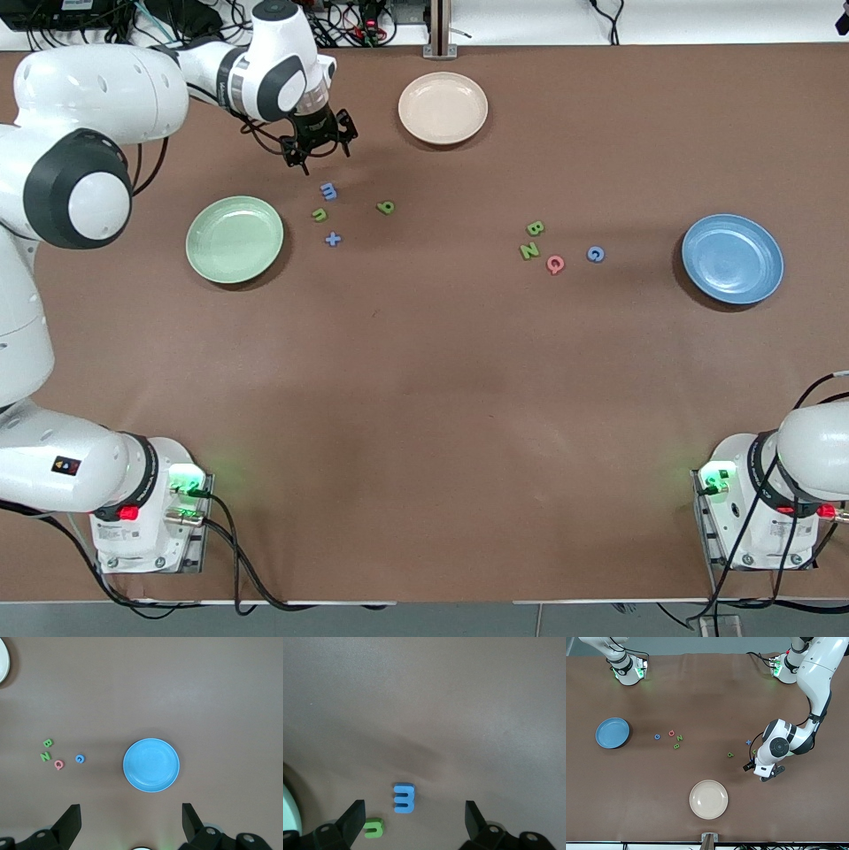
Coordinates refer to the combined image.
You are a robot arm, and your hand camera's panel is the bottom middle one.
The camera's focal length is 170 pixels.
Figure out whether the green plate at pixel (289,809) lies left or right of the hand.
Left.
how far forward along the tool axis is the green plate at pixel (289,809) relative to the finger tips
I'd say 1.8 centimeters.
